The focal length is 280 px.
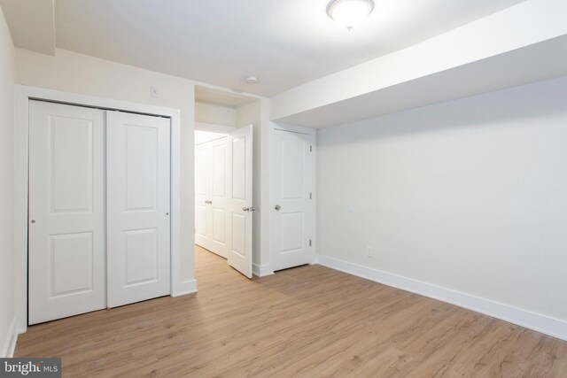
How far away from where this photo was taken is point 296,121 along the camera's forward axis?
13.2ft

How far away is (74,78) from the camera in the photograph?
2660mm

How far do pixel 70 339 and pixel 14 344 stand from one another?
356 millimetres

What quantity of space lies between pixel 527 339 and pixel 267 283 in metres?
2.59

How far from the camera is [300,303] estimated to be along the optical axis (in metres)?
3.04

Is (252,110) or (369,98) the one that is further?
(252,110)

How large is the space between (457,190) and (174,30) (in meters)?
3.11

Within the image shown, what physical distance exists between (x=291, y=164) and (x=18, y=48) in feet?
10.3

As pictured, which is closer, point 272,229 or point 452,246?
point 452,246

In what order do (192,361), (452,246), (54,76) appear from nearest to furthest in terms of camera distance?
(192,361) < (54,76) < (452,246)

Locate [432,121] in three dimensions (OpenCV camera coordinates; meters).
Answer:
(1.69, -0.76, 3.20)

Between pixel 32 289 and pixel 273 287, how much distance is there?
7.71 ft

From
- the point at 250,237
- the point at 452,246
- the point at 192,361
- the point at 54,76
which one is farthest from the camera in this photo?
the point at 250,237

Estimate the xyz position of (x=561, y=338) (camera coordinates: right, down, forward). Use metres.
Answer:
(2.31, 1.25, 2.36)

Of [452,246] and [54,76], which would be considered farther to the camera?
[452,246]

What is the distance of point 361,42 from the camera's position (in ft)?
7.94

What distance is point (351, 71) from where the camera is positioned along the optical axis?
9.50ft

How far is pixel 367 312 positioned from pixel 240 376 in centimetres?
146

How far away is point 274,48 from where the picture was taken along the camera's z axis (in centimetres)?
254

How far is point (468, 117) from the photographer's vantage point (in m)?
2.93

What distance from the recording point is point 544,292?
8.18ft

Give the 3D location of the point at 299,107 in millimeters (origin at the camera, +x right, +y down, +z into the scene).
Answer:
(203, -1009, 3506)

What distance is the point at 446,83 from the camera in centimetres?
252
